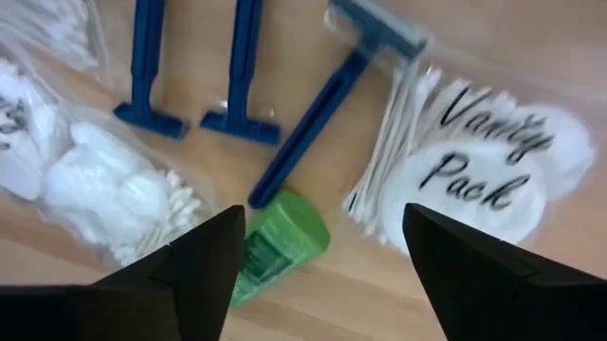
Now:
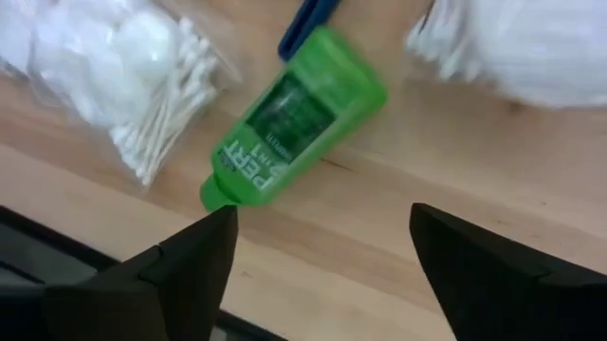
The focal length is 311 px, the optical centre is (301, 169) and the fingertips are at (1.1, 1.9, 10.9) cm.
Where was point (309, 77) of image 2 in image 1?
[271, 237]
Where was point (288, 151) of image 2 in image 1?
[259, 278]
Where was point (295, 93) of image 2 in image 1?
[262, 245]
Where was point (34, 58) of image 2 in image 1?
[43, 196]
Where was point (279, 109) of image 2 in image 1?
[250, 254]
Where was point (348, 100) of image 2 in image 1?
[299, 253]
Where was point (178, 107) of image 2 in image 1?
[168, 235]
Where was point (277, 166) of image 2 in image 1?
[251, 287]
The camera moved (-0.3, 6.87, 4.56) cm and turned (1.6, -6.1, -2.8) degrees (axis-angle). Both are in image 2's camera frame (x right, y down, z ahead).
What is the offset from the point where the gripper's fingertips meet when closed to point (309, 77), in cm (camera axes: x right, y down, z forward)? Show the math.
Match in image 1: (271, 237)
Lens distortion: small
Without the rotation = (271, 237) rotated by (-1.6, 6.1, 2.8) degrees = (301, 245)
Shift in y = 245 - 77 = 168 px
Pixels from centre = 245 - 169 = 76 px
Depth = (focal length · move down - pixels from centre · move ahead) / shift = (311 · 6.87 - 76 · 4.56) / 168 = (2136.57 - 346.56) / 168 = 1790.01 / 168 = 10.7 cm
Right of the camera = (x - centre x) · depth / focal length = (309 - 301) · 10.7 / 311 = 0.3 cm
Down from the camera = (y - centre y) · depth / focal length = (77 - 169) · 10.7 / 311 = -3.2 cm
From the fingertips = (right, down, depth) - fingertips = (0.3, -3.2, 10.7) - (1.1, 1.9, 10.9) = (-0.8, -5.1, -0.2) cm
Would closing now pinch that exact spot? no
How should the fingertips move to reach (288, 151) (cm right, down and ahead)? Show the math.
Match in image 1: (259, 278)
Lens distortion: small
Without the rotation = (259, 278) rotated by (-1.6, 6.1, 2.8) degrees = (287, 285)
Shift in y = 285 - 151 = 134 px
Pixels from centre = 285 - 169 = 116 px
Depth = (focal length · move down - pixels from centre · move ahead) / shift = (311 · 6.87 - 116 · 4.56) / 134 = (2136.57 - 528.96) / 134 = 1607.61 / 134 = 12.0 cm
Right of the camera = (x - centre x) · depth / focal length = (288 - 301) · 12.0 / 311 = -0.5 cm
Down from the camera = (y - centre y) · depth / focal length = (151 - 169) · 12.0 / 311 = -0.7 cm
From the fingertips = (right, down, depth) - fingertips = (-0.5, -0.7, 12.0) - (1.1, 1.9, 10.9) = (-1.6, -2.6, 1.1) cm
Would closing now pinch that exact spot? no
